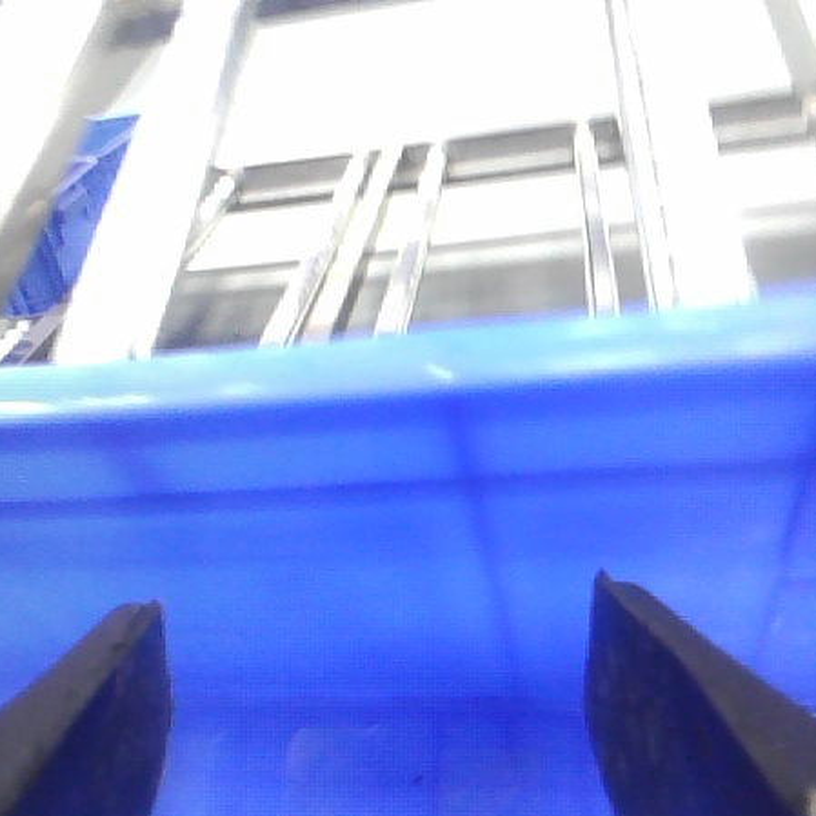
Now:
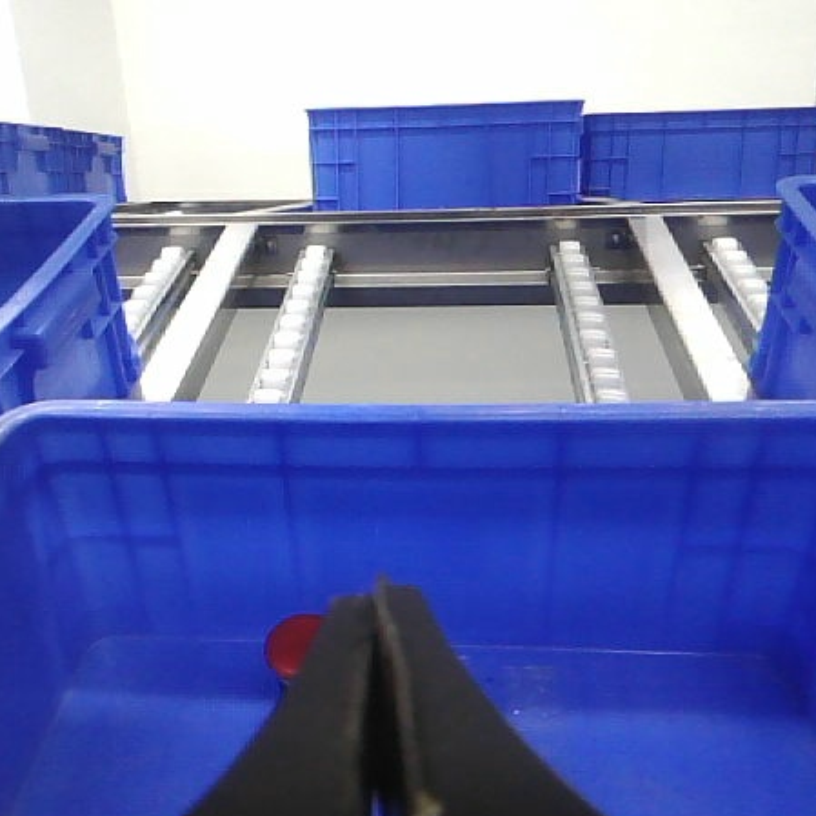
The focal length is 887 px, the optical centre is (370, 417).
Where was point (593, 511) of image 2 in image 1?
[578, 539]
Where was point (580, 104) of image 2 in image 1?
out of view
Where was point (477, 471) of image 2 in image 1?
[296, 490]
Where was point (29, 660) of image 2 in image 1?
out of view
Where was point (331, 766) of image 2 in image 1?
on the gripper
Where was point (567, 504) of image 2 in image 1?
[517, 531]
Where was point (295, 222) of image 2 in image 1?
out of view
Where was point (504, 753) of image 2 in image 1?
on the gripper
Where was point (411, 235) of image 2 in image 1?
out of view
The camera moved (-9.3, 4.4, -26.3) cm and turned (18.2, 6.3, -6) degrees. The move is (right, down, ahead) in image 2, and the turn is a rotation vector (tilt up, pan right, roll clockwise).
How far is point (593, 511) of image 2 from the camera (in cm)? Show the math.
In image 1: (578, 539)
Lens distortion: small
With the camera's turn undone = (578, 539) rotated by (-18.2, -6.3, 6) degrees = (462, 863)
Shift in y = 863 - 511 = 352 px
Pixels from centre = 863 - 417 = 446 px
Depth = (focal length * move down - pixels from centre * move ahead) / shift = (887 * 4.4 - 446 * (-26.3)) / 352 = (3902.8 - (-11729.8)) / 352 = 15632.6 / 352 = 44.4 cm
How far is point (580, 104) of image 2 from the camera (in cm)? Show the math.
In image 1: out of view, so can't triangulate
Depth ~ 123.8 cm
